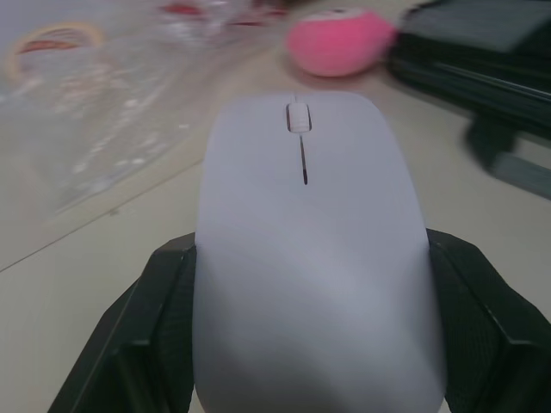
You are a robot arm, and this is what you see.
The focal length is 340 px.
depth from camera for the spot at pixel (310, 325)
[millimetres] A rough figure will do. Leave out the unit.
71
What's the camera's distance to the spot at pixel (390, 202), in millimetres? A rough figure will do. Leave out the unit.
85
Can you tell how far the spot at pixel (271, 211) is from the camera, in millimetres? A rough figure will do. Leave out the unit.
83
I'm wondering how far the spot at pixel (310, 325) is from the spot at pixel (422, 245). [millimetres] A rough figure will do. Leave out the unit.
33
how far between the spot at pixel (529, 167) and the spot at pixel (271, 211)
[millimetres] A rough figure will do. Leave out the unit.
238
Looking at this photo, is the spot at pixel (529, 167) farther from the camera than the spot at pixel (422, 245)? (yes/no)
Yes.
